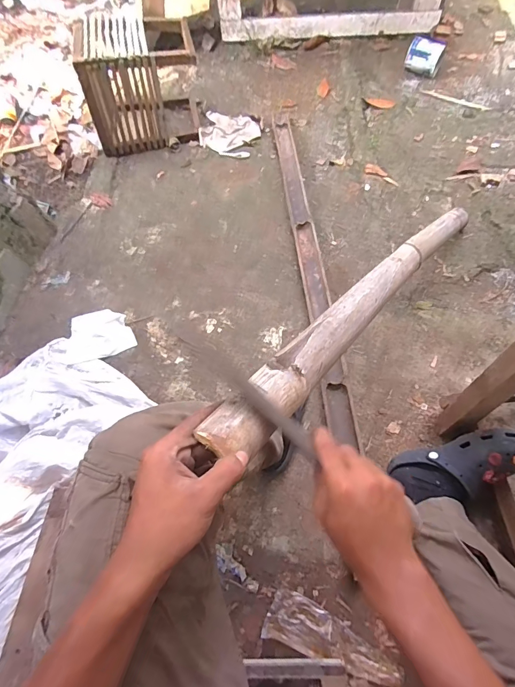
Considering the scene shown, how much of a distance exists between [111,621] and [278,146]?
1414 mm

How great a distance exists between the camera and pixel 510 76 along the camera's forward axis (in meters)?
1.524

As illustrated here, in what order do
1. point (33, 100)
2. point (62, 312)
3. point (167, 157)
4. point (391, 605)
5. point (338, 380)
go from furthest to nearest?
point (33, 100) → point (167, 157) → point (62, 312) → point (338, 380) → point (391, 605)

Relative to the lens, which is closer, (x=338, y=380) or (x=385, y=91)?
(x=338, y=380)

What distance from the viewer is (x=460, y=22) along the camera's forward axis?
1.759 meters

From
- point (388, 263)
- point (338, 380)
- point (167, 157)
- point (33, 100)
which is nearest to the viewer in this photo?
point (388, 263)

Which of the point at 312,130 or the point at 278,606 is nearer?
the point at 278,606

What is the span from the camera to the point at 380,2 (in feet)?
6.156

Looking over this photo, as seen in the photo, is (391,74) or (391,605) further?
(391,74)

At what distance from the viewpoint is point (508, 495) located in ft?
2.199

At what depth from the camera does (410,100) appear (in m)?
1.468

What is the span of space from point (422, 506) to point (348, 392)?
26.5cm

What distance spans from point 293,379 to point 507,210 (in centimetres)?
112.6

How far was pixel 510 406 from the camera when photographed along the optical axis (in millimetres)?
809

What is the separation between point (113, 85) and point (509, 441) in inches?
57.10

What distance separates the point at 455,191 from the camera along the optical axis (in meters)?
1.192

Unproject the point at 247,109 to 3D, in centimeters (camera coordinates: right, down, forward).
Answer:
(-4.1, -94.3, 153.6)

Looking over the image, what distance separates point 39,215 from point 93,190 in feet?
0.777

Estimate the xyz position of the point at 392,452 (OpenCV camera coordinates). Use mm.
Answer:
(289, 235, 786)

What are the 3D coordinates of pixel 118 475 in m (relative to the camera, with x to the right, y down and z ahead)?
(-0.119, 0.115, 0.316)

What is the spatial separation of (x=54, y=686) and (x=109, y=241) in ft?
3.685

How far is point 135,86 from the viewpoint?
1.239 meters

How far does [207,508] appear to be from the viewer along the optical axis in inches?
10.66
